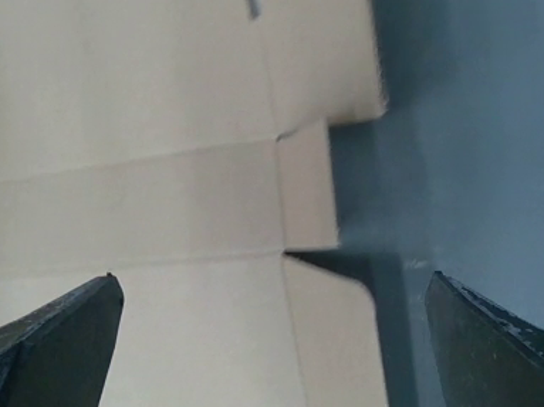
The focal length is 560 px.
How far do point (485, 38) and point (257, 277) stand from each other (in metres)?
0.161

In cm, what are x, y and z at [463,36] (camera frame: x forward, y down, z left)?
(24.2, -7.3, -8.4)

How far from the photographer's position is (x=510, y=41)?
235mm

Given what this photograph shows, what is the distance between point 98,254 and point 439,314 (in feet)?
0.820

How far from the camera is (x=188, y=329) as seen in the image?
32.1 cm

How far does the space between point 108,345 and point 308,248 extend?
156 millimetres

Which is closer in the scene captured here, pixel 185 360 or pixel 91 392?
pixel 91 392

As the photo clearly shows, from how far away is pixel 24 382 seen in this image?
0.311 ft

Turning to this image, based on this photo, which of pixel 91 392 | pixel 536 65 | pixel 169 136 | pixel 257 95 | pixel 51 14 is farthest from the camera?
pixel 51 14

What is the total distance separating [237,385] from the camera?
0.313 meters

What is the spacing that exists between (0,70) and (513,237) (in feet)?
1.027

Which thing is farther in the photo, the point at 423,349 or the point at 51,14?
the point at 51,14

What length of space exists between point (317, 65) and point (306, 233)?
0.273 ft

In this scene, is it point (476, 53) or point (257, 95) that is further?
point (257, 95)

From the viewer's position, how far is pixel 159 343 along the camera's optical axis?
331 millimetres

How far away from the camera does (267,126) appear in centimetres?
28.5

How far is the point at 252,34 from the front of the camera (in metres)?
0.281

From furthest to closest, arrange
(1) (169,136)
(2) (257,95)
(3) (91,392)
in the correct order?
(1) (169,136) → (2) (257,95) → (3) (91,392)

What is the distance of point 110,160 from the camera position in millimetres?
327

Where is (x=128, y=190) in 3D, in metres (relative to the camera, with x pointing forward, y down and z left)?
(0.325, -0.007, 0.083)

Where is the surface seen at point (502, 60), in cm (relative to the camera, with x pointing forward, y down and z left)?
(23.7, -6.2, -9.9)

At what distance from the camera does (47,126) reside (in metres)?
0.343

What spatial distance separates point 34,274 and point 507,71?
0.996 ft
